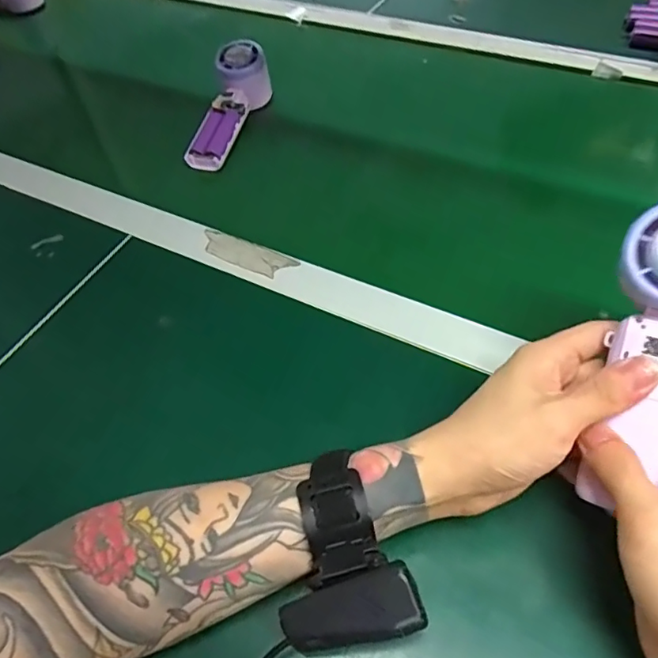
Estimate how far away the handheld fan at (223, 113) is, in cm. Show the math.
Opposite edges: (252, 40), (210, 172)
Real span ~ 15.5 cm
Apparent span = sqrt((252 - 210)**2 + (172 - 40)**2) = 139 px
Focal length ~ 550 px
Distance = focal length * real span / apparent span = 550 * 15.5 / 139 = 61.3 cm
